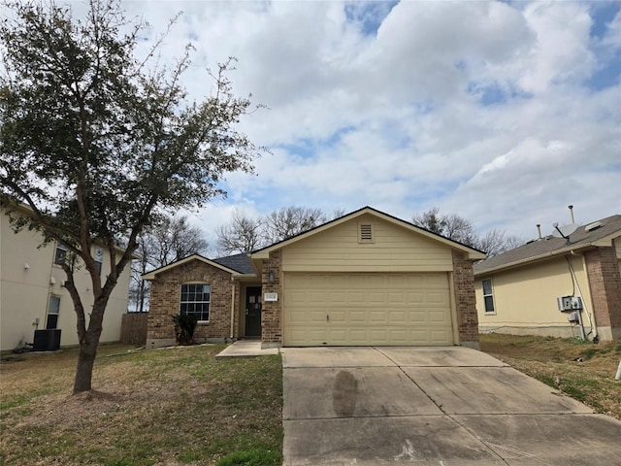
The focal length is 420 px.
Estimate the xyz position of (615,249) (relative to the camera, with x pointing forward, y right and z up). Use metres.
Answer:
(12.93, 9.30, -0.52)

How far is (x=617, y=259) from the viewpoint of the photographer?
42.5ft

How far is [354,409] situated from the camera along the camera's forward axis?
22.2 ft

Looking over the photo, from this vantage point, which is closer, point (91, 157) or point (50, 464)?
point (50, 464)

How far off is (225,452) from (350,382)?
3542 mm

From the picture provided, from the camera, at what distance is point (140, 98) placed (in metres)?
8.09

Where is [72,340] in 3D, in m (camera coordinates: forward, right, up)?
(19.50, -10.95, -4.93)

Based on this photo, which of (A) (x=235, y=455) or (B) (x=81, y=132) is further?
(B) (x=81, y=132)

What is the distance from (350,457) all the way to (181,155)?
6001 mm

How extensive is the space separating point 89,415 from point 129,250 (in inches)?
121

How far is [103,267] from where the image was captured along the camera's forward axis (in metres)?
21.6

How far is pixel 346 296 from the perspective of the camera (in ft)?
39.9

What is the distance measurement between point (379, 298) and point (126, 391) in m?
6.96

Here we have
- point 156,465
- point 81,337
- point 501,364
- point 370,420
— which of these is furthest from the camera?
point 501,364

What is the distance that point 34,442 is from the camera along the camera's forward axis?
5.54 meters

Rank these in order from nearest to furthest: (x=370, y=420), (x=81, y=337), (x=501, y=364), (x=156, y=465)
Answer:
(x=156, y=465) < (x=370, y=420) < (x=81, y=337) < (x=501, y=364)

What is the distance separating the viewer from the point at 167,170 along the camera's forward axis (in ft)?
26.4

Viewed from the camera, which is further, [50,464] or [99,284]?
[99,284]

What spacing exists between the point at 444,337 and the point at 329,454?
7621 mm

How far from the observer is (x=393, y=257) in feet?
40.4

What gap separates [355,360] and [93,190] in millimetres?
6589

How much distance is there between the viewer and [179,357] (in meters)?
11.7

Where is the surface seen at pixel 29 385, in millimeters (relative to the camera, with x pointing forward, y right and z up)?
(9320, -6170, -3357)
